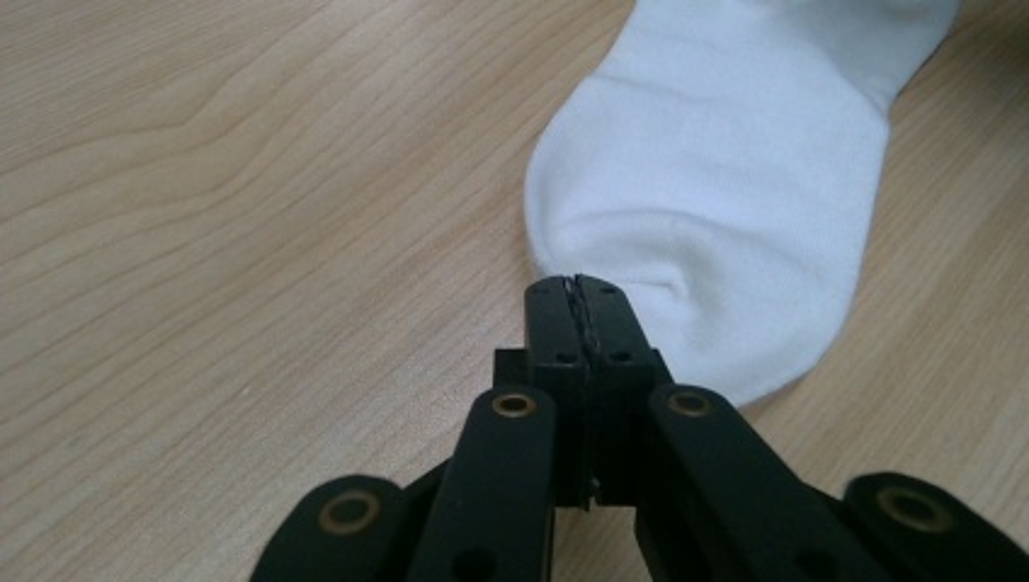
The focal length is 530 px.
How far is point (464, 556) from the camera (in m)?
0.05
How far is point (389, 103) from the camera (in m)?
0.14
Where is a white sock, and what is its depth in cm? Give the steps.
Position in the image: (702, 183)
Endpoints: (566, 101), (869, 211)
Size in the image = sqrt((869 - 566)^2 + (211 - 101)^2) = 322 px
Real size: about 8.2 cm
Depth = focal length * real size / size in the image = 530 * 8.2 / 322 = 13.5 cm
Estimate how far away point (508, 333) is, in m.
0.12
